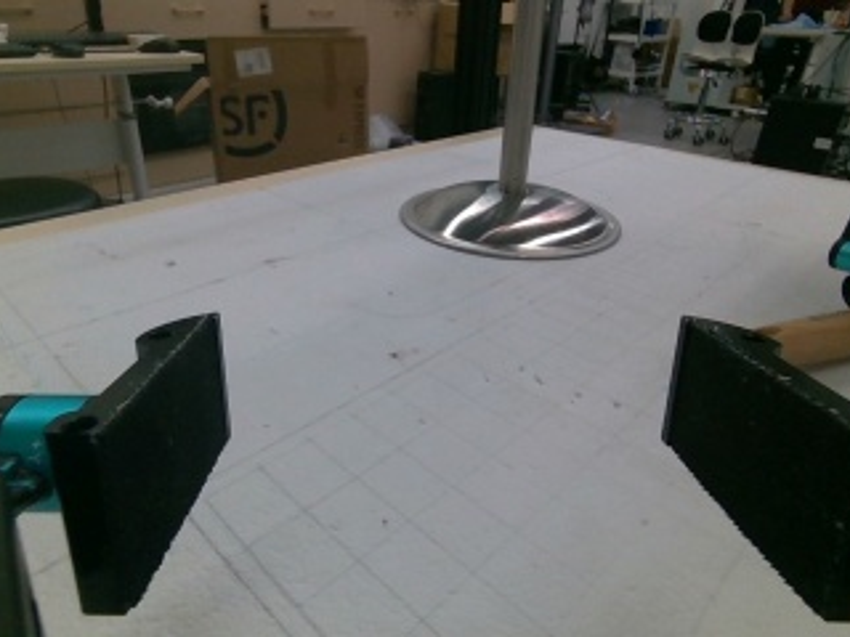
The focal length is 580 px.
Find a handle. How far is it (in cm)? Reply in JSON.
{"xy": [846, 335], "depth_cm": 24.7}
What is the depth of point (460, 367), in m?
0.24
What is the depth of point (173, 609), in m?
0.14
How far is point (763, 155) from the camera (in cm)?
278.7
